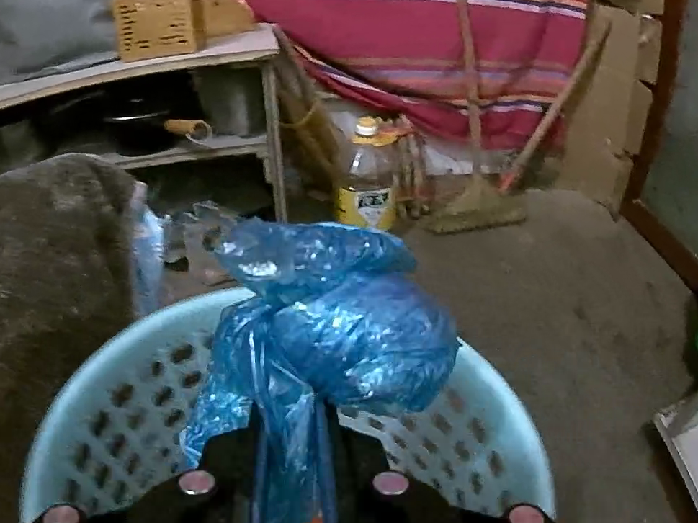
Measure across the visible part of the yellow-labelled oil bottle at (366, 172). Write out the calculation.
True span ≈ 13.9 cm
Edges: (342, 171), (398, 174)
Apparent span = √((398 - 342)² + (174 - 171)²) = 56 px
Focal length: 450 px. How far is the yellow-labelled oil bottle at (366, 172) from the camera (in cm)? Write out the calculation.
Distance = focal length · true span / apparent span = 450 · 13.9 / 56 = 111.7 cm
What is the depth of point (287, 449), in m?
0.10
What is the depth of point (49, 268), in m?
0.32
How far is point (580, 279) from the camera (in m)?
1.02
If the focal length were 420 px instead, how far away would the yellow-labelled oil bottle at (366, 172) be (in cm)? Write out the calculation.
Distance = focal length · true span / apparent span = 420 · 13.9 / 56 = 104.2 cm
